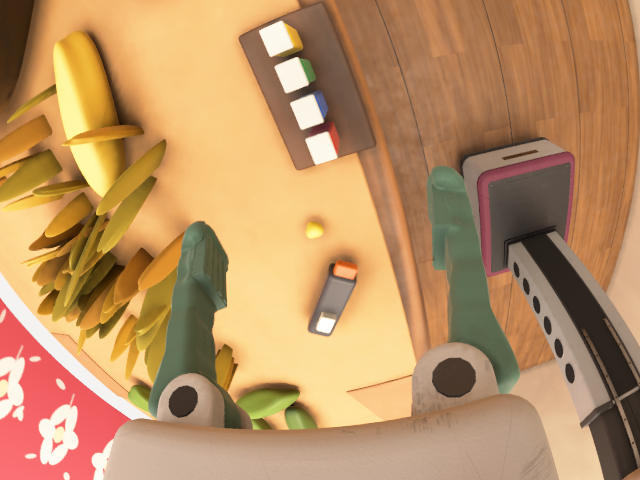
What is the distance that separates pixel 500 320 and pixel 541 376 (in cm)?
89.9

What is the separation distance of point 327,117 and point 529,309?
5.634ft

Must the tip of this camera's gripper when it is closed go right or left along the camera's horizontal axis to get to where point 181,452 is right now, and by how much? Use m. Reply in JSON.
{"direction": "left", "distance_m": 0.024}

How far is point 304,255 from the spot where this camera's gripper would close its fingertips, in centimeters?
20.1

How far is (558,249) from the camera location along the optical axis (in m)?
0.715

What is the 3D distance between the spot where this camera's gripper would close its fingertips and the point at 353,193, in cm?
15.7

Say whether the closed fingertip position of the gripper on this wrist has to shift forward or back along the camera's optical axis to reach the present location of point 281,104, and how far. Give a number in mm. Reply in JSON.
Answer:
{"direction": "forward", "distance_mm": 98}

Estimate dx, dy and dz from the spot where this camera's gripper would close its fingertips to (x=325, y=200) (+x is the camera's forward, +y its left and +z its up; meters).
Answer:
(0.157, -0.006, 0.029)

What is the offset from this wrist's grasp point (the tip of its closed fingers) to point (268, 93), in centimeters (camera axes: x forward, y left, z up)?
(9.3, 4.4, 11.7)

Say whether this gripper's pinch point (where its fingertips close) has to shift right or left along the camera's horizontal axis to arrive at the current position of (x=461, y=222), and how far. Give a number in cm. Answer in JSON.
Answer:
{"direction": "right", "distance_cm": 4.9}

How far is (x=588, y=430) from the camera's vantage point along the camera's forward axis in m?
1.069

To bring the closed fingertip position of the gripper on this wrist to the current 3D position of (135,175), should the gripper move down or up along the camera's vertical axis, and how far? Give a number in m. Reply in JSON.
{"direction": "up", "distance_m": 0.047}

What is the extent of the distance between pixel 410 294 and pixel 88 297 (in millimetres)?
451

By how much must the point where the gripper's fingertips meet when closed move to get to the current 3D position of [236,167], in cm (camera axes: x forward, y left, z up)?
(14.4, 8.4, 6.3)

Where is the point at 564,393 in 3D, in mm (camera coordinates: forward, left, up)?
(1392, -1802, -1131)

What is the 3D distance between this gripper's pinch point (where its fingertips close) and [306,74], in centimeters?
11.3

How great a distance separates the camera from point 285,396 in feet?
1.623

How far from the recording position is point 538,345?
154.5cm

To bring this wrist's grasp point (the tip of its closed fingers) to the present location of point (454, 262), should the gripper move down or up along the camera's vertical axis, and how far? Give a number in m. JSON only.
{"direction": "down", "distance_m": 0.017}

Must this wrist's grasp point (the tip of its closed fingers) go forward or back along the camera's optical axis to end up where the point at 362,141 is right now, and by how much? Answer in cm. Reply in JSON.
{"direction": "forward", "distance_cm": 11.1}
